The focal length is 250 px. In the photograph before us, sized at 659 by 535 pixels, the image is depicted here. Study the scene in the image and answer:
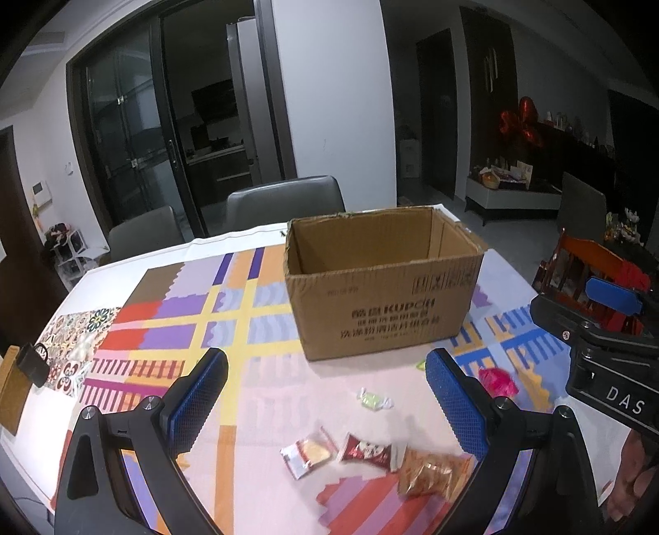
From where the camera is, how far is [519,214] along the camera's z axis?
209.9 cm

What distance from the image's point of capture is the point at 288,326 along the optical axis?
40.8 centimetres

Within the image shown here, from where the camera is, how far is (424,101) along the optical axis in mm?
2599

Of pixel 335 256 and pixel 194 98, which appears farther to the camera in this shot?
pixel 194 98

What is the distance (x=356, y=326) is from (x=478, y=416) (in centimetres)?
24.2

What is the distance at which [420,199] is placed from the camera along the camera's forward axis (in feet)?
8.80

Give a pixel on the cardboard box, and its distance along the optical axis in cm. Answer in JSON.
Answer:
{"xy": [383, 296], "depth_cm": 27.5}

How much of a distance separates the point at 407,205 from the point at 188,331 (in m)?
1.92

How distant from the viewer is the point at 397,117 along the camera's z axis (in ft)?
9.93

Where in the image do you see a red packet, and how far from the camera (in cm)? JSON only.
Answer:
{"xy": [368, 451], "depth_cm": 22.1}

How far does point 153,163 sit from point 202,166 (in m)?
1.86

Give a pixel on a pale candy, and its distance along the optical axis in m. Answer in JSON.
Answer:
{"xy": [374, 400], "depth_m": 0.279}

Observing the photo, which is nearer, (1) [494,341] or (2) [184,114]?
(1) [494,341]

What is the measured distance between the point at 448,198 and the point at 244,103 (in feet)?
7.95

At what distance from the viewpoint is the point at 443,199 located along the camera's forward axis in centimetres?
266.3

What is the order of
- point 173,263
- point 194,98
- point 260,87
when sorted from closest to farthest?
point 173,263 → point 260,87 → point 194,98

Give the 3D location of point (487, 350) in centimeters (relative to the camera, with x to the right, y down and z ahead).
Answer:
(24.2, 10.5, 31.4)

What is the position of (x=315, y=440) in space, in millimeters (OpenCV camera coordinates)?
(-13, 182, 247)

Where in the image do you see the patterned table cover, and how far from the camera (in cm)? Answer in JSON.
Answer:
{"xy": [247, 394], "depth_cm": 31.0}

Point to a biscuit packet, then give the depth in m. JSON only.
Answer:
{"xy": [306, 452], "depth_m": 0.234}

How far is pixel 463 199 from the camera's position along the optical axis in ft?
7.79

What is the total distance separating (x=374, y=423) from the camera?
0.864 feet

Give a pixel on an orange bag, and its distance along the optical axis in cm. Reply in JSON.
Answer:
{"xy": [432, 473], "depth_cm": 17.6}
